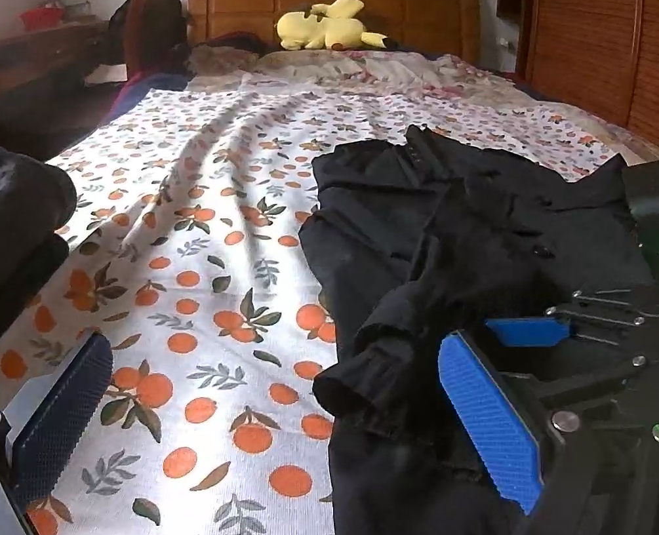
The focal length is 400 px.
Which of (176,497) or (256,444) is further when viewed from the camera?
(256,444)

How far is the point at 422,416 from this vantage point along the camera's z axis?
0.207m

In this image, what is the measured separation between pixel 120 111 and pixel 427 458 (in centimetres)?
109.0

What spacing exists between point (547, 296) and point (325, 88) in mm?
978

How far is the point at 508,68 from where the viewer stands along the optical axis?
6.600ft

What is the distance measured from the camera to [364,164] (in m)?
0.585

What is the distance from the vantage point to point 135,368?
246 mm

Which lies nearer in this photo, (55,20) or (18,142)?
(18,142)

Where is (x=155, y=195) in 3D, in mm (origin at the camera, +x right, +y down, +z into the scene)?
(-200, -81, 429)

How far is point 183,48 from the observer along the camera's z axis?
1425 mm

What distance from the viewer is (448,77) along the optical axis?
4.971ft

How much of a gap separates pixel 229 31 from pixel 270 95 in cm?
93.0

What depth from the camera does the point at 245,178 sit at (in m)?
0.534

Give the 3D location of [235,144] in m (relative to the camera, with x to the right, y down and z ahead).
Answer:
(-0.147, -0.194, 0.608)

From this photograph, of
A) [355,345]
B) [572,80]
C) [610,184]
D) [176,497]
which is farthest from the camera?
[572,80]

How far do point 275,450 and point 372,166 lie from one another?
46.1 cm

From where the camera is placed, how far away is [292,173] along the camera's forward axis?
1.880ft

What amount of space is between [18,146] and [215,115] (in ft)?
2.444

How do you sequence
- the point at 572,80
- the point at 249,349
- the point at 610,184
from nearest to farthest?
the point at 249,349 → the point at 610,184 → the point at 572,80

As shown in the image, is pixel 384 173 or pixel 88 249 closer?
pixel 88 249

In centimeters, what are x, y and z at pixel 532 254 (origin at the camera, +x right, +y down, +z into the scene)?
(22.9, -0.9, 41.3)

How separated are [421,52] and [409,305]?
5.908ft

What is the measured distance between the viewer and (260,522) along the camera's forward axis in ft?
0.532
